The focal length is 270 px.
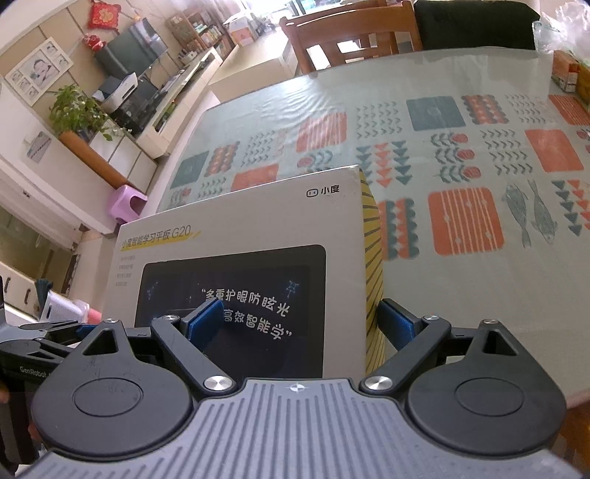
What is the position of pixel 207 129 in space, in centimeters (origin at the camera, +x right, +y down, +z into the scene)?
(-26.5, -30.9, 71.3)

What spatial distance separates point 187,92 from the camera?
2.644 metres

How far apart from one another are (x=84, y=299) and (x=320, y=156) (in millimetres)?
2738

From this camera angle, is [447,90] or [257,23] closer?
[447,90]

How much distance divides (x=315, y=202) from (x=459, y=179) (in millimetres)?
320

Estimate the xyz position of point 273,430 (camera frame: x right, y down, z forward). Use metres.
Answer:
(-0.005, 0.037, 0.042)

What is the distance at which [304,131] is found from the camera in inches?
21.04

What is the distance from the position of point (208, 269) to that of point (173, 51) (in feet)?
13.423

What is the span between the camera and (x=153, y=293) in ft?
0.532

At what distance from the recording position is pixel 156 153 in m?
2.335

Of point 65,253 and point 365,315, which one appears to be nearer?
point 365,315

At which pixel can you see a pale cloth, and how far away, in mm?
[461, 122], 397 mm

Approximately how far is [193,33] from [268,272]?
423.1 cm

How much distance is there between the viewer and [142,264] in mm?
177

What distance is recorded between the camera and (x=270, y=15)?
2462 millimetres

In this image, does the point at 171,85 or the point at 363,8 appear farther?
the point at 171,85

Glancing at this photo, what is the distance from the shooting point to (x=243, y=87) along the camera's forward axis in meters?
2.084

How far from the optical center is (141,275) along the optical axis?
0.569 feet
